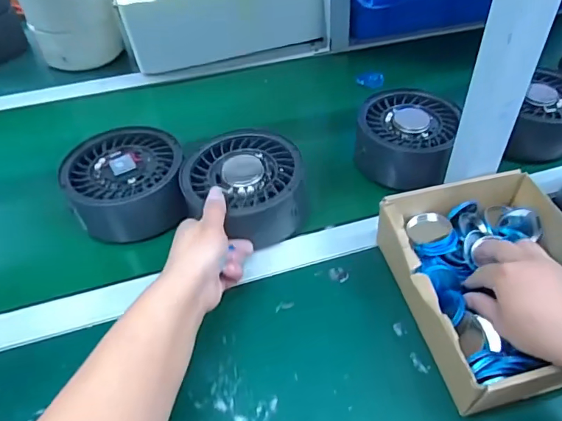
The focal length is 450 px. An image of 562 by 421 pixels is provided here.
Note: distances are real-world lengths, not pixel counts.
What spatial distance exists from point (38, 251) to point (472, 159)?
912mm

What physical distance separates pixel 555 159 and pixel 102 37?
0.77 meters

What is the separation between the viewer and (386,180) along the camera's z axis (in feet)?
1.98

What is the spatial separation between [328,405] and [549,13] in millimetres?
383

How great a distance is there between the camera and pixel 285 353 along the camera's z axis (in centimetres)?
43.0

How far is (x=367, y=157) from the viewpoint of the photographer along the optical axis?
1.878ft

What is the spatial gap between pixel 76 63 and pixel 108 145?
13.51 inches

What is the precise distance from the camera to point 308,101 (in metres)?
0.88

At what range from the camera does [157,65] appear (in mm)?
810

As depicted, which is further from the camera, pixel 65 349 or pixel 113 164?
pixel 113 164

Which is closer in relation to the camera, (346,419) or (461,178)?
(346,419)

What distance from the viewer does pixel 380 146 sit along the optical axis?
0.55 meters

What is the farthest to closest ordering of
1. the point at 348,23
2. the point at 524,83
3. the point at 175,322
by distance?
the point at 348,23 > the point at 524,83 > the point at 175,322

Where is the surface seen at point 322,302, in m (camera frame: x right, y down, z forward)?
(0.045, 0.097, 0.468)

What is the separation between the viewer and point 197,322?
0.38m

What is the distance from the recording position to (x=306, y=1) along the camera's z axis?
80.4 cm

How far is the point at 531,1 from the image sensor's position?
1.131 ft

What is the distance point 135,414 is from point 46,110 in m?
0.83

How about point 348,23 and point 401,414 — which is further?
point 348,23

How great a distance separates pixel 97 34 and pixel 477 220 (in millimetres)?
707

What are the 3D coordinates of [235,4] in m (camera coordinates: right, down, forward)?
(-0.077, -0.357, 0.787)

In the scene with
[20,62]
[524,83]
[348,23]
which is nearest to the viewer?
[524,83]

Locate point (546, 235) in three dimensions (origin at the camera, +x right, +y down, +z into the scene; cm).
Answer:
(28.5, 2.7, 45.9)
